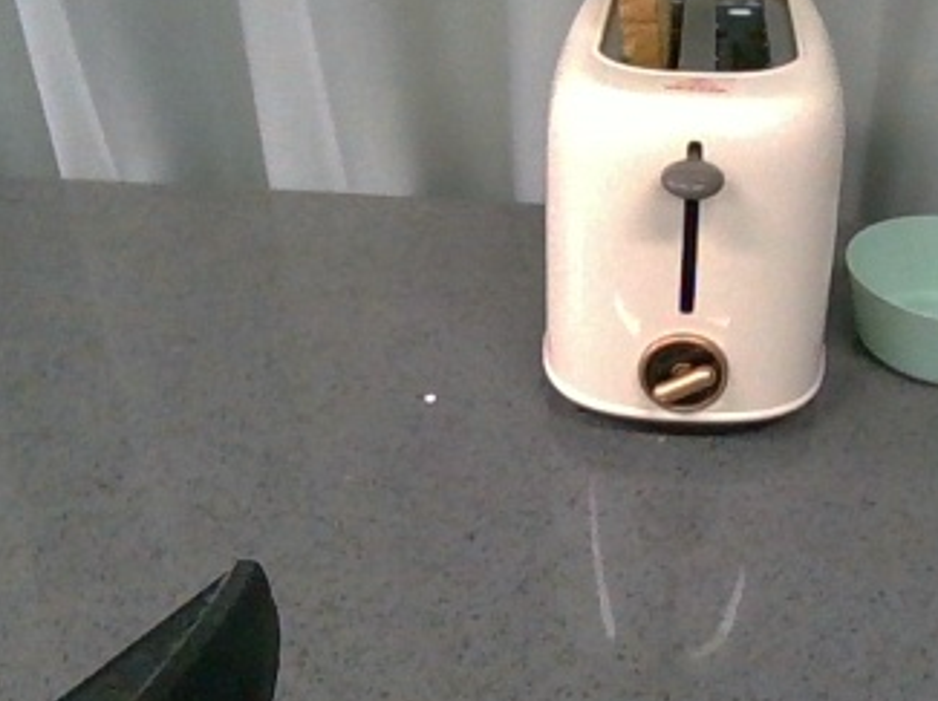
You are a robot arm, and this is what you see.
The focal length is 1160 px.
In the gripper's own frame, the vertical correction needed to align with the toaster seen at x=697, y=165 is 8.7 centimetres down.
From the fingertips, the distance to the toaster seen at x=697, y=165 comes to 36.2 centimetres.
